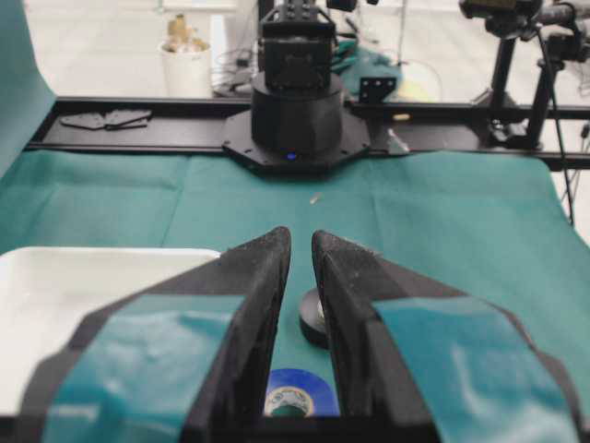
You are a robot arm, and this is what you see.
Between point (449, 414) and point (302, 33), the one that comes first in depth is point (449, 414).
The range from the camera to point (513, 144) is 83.6 centimetres.
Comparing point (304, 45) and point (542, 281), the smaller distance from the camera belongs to point (542, 281).
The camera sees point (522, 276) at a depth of 60.8 centimetres.
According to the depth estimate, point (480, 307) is 8.6 centimetres from the camera.
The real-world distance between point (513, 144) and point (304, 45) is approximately 34.7 centimetres.
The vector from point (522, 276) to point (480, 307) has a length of 56.6 centimetres.
